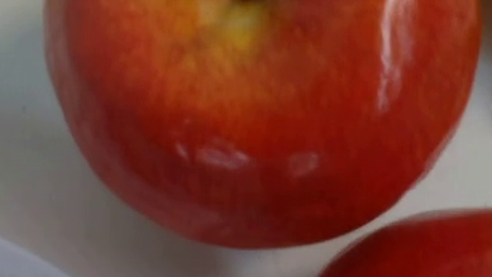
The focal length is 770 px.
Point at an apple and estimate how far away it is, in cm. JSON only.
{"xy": [262, 65], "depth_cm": 12.3}
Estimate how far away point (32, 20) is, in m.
0.193
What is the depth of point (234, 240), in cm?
14.4
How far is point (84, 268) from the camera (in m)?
0.191
